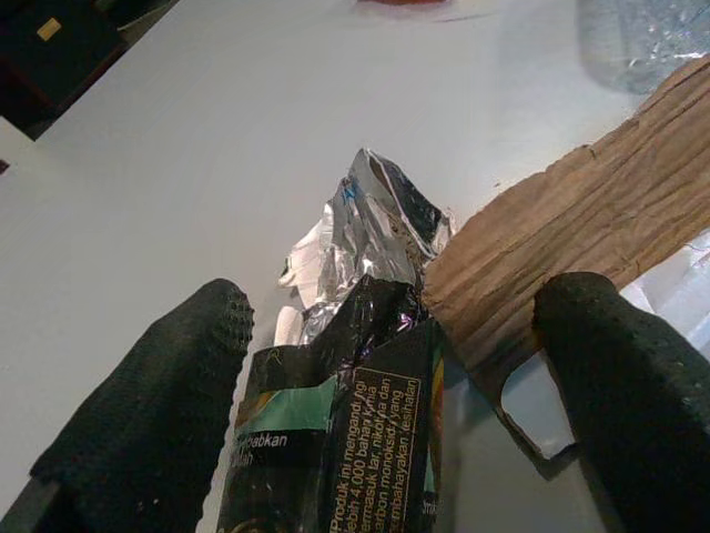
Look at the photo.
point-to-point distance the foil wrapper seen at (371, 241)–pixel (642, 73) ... 4 inches
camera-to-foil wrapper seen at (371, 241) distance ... 4 inches
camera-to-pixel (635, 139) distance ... 4 inches
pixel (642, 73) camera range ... 6 inches
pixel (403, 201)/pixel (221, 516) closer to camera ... pixel (221, 516)
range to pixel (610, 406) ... 3 inches
